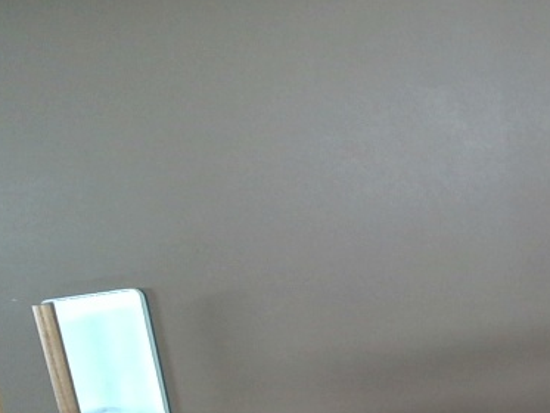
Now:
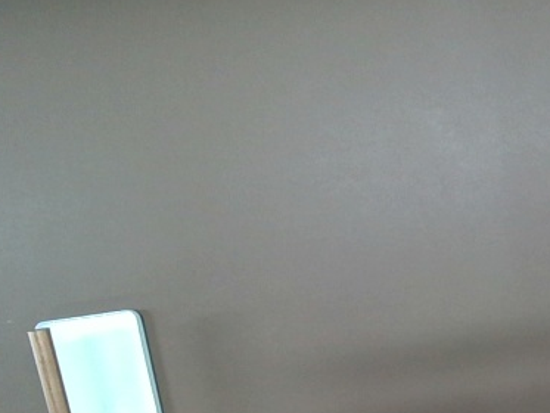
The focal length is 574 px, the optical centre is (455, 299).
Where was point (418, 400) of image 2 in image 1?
[420, 380]
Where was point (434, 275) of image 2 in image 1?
[437, 254]
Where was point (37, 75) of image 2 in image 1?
[42, 52]
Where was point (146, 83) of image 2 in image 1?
[151, 60]
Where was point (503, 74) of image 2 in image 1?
[508, 52]
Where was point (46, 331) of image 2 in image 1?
[50, 305]
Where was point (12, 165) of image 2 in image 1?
[17, 143]
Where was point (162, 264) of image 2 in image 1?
[166, 242]
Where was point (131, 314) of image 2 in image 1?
[135, 293]
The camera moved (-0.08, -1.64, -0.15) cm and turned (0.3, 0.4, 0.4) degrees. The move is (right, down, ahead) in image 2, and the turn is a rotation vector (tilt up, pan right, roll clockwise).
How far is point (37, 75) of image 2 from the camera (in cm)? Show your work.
Match in image 1: (42, 52)
Lens distortion: small
With the camera's turn undone = (42, 52) rotated by (-0.3, -0.4, -0.4) degrees = (35, 57)
Shift in y = 57 - 75 = -18 px
Pixels from centre = 57 - 299 = -242 px
Depth = (focal length · move down - pixels from centre · move ahead) / shift = (574 · (-1.64) - (-242) · (-0.15)) / (-18) = (-941.36 - 36.3) / (-18) = -977.66 / (-18) = 54.3 cm
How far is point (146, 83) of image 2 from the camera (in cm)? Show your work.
Match in image 1: (151, 60)
Lens distortion: small
With the camera's turn undone = (151, 60) rotated by (-0.3, -0.4, -0.4) degrees = (145, 65)
Shift in y = 65 - 83 = -18 px
Pixels from centre = 65 - 299 = -234 px
Depth = (focal length · move down - pixels from centre · move ahead) / shift = (574 · (-1.64) - (-234) · (-0.15)) / (-18) = (-941.36 - 35.1) / (-18) = -976.46 / (-18) = 54.2 cm
